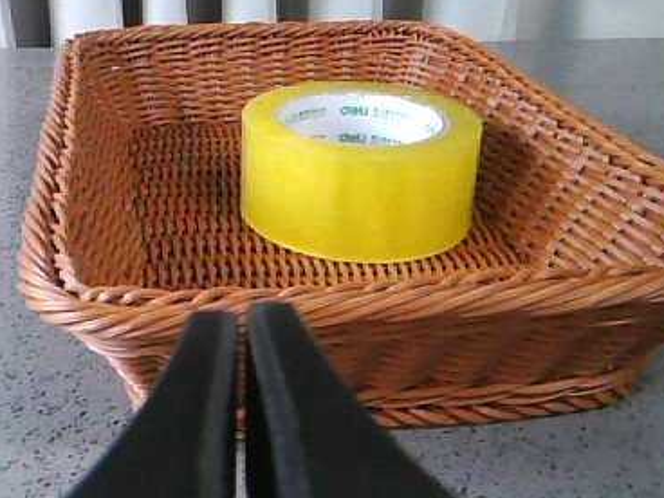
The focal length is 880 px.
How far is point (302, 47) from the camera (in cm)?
55.4
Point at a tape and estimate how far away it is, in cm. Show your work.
Position in the image: (358, 172)
Edge pixels: (243, 164), (475, 178)
Size in the image = sqrt((475 - 243)**2 + (178 - 164)**2) = 232 px
Actual size ~ 10.4 cm
Distance from the camera = focal length * actual size / size in the image = 880 * 10.4 / 232 = 39.4 cm
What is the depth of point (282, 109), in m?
0.425
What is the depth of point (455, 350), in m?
0.277
